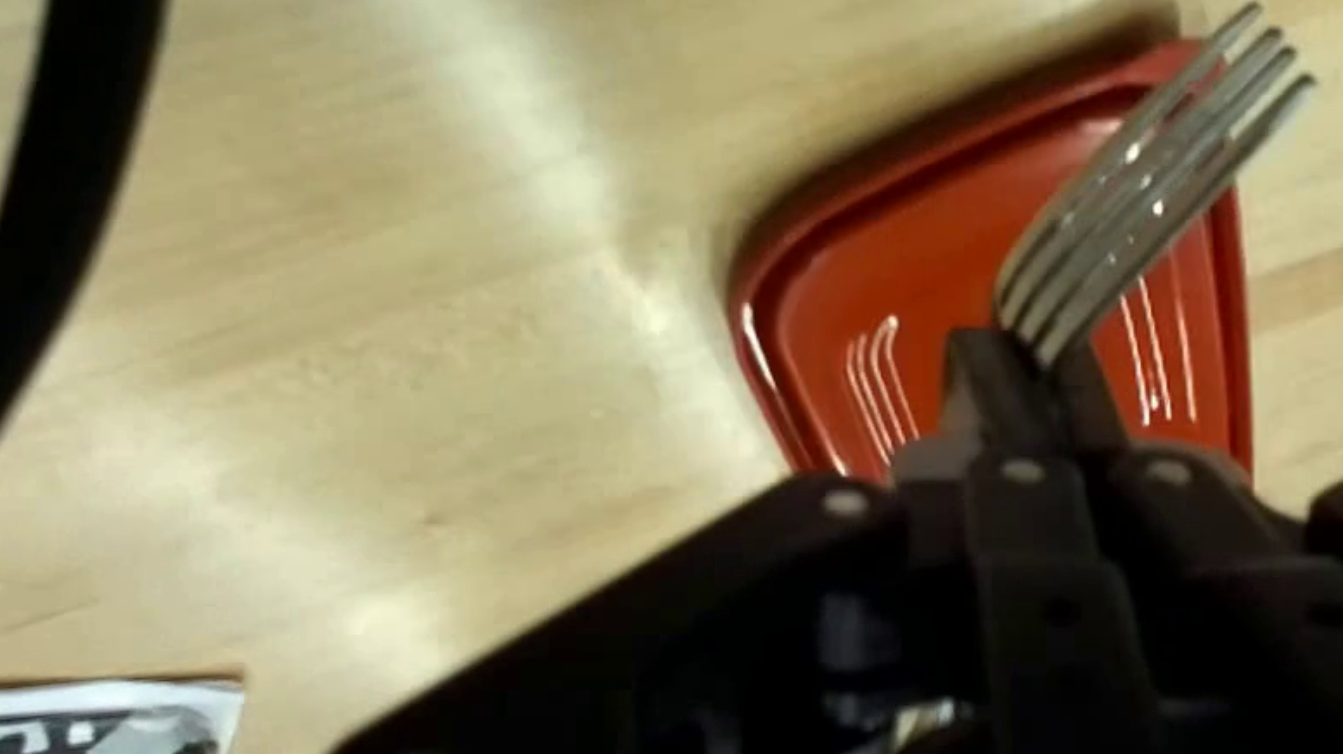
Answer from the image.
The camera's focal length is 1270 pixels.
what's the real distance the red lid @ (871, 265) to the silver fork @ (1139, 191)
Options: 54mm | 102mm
102mm
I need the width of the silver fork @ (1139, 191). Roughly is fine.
15mm.
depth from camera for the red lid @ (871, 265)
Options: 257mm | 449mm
257mm
